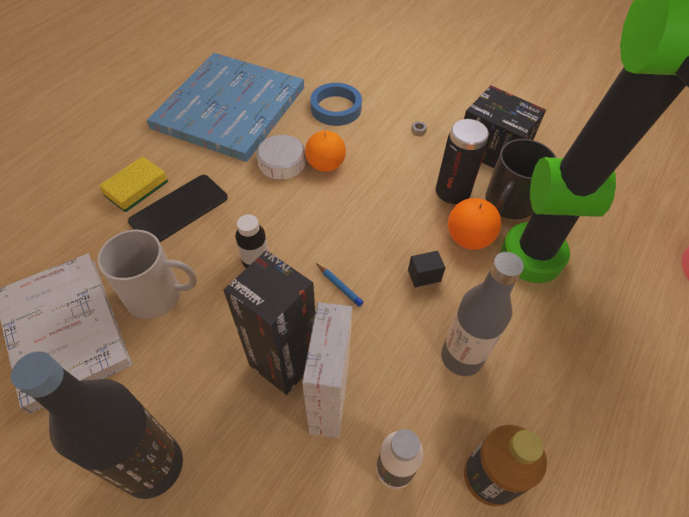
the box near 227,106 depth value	97.6cm
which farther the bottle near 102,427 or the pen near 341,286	the pen
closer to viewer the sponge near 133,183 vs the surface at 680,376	the surface at 680,376
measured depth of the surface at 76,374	66.7cm
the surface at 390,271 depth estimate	79.4cm
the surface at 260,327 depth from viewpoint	54.0cm
